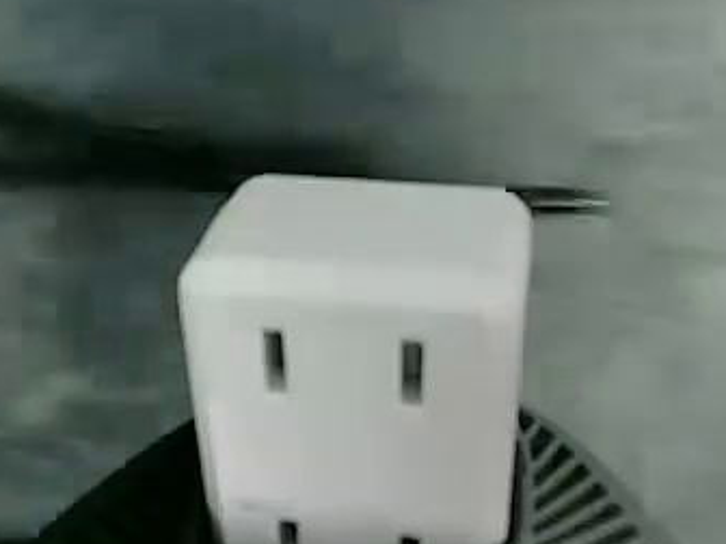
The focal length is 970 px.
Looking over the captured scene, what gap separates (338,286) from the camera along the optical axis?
89mm

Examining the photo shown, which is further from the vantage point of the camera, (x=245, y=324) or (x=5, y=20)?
(x=5, y=20)

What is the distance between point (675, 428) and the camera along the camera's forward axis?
0.16 meters

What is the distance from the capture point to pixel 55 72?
0.384 feet

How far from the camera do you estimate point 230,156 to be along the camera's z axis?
12.5 centimetres

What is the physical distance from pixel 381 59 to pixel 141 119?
3.1 cm

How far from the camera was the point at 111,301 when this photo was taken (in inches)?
5.35

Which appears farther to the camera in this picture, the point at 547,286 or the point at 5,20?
the point at 547,286

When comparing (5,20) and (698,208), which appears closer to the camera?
(5,20)

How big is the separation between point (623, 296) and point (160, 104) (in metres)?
0.07

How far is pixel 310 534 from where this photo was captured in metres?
0.11

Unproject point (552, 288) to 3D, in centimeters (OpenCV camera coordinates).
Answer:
(2.7, 0.2, 14.3)

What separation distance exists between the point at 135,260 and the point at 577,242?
2.44 inches

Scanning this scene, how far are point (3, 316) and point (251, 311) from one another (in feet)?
0.19

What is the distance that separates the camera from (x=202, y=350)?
9.5 cm

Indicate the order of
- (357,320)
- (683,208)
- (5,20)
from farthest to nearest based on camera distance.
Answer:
(683,208), (5,20), (357,320)

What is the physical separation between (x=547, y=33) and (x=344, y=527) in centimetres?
6.4

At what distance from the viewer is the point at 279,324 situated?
0.300 ft

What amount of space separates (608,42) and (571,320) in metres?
0.04

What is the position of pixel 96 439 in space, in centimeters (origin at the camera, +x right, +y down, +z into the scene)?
(-4.1, 2.6, 14.8)

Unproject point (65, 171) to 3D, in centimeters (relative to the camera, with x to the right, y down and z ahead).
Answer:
(-3.8, -1.3, 12.4)

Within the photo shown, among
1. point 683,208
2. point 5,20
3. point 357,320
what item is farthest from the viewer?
point 683,208

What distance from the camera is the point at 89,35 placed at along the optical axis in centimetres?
11.5
